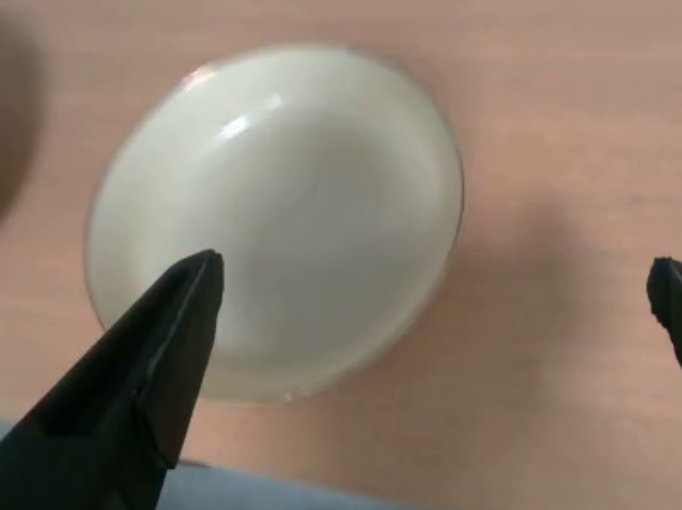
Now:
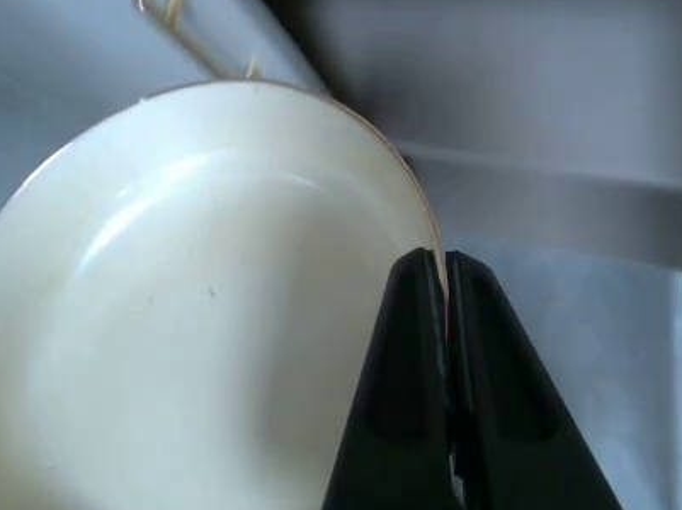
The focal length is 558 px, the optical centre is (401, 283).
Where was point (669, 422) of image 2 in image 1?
out of view
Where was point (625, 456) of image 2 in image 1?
out of view
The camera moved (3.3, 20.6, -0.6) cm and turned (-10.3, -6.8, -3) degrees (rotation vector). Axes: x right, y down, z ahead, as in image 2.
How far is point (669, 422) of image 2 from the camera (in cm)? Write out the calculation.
Same point in image 1: out of view, so can't triangulate
Depth ≈ 81.8 cm
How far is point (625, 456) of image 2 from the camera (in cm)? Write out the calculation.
Same point in image 1: out of view, so can't triangulate
Depth ≈ 82.7 cm
